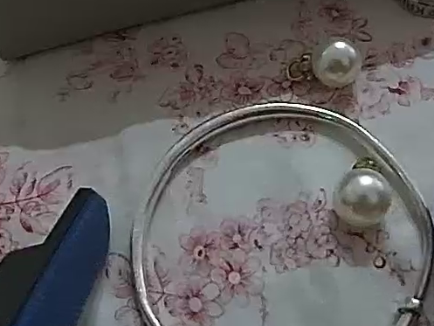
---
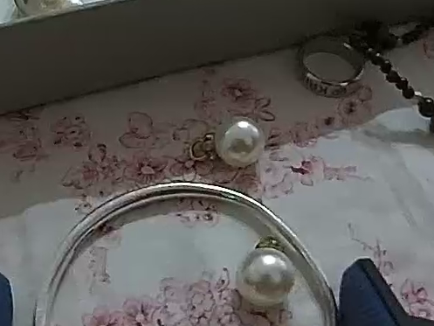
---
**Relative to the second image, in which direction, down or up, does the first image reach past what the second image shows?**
Down

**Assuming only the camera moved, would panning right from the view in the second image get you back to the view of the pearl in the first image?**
No

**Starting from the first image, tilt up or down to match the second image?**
Up

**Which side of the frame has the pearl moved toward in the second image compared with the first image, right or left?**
Left

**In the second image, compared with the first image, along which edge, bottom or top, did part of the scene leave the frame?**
Bottom

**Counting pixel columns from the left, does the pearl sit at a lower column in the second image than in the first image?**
Yes

